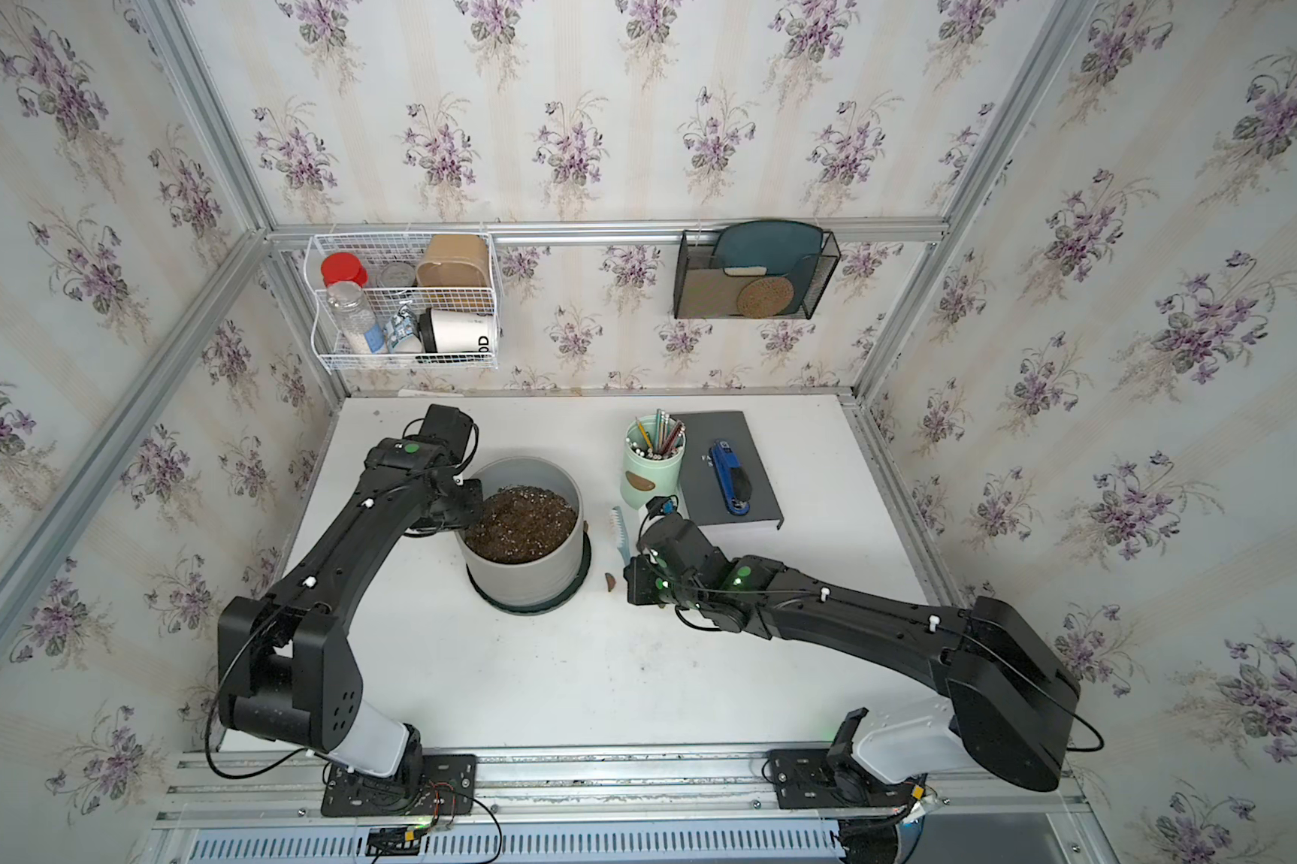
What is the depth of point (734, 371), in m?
1.24
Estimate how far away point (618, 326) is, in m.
1.15
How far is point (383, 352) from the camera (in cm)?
95.9
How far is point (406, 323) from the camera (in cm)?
93.5
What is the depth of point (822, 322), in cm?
115.8
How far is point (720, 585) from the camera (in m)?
0.62
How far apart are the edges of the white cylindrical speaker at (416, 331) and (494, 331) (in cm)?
12.9
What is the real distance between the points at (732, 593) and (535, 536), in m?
0.37
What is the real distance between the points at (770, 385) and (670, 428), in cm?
42.1
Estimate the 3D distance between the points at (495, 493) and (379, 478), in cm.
37.9
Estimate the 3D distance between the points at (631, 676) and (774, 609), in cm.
36.1
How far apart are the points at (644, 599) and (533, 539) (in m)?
0.22
